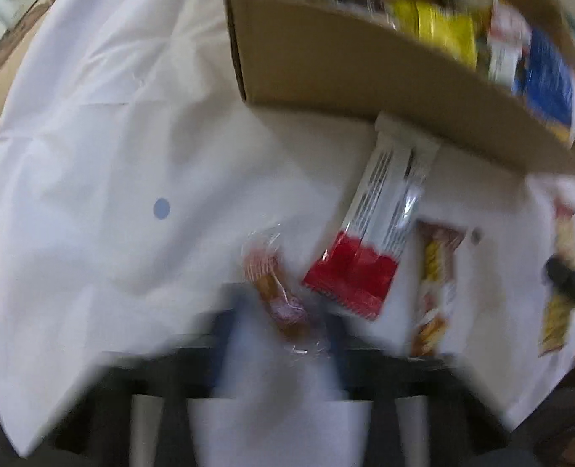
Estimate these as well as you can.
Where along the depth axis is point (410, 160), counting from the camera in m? 0.126 m
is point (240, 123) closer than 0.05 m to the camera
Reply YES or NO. NO
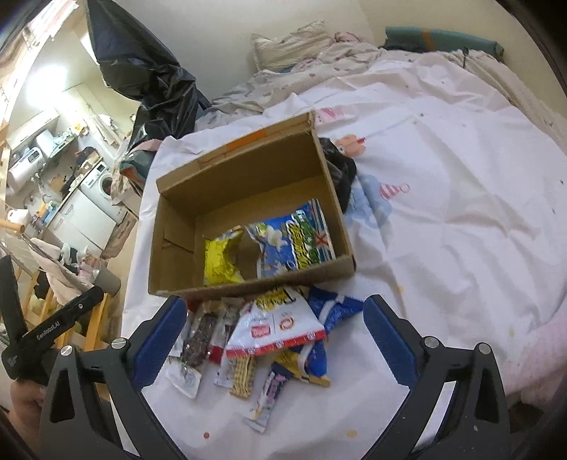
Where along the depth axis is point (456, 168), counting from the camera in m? 0.240 m
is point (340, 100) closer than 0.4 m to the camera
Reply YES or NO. NO
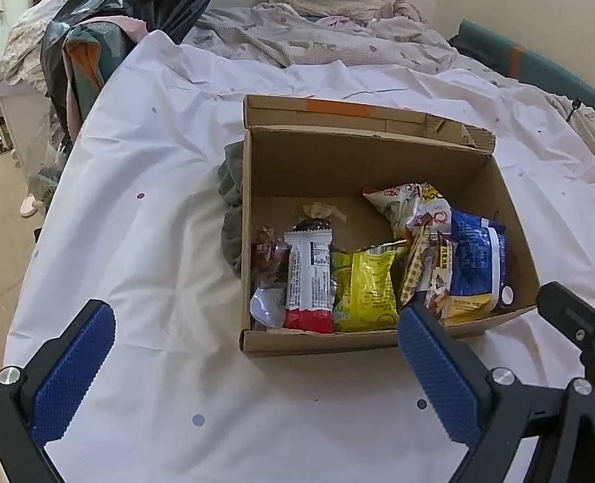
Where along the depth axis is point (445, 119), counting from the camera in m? 0.437 m
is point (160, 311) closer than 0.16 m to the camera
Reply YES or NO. NO
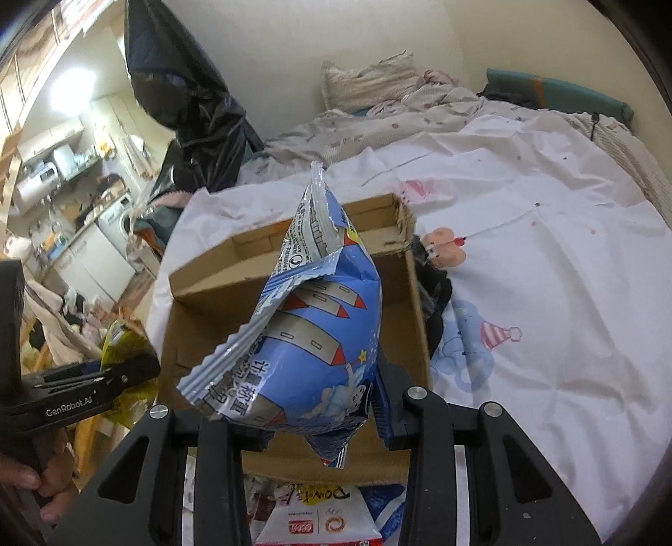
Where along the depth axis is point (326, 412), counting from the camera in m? 0.065 m
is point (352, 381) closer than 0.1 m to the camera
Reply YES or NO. YES
